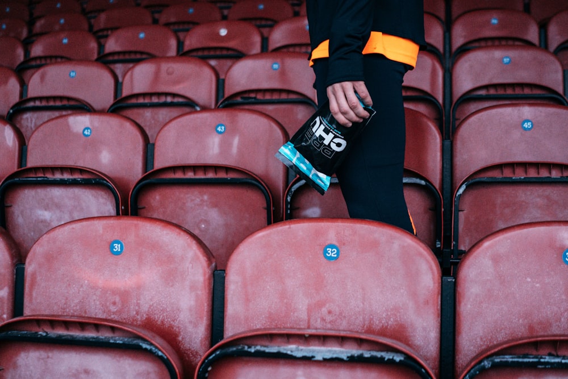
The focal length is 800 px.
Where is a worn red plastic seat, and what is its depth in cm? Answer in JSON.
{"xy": [216, 176], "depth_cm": 271.6}
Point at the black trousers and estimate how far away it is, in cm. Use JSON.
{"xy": [376, 146], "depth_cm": 208.3}
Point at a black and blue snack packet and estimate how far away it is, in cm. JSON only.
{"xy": [320, 147], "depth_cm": 206.1}
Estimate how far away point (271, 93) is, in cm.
341.6
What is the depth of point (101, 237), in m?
2.112
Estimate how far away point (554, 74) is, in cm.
348.0
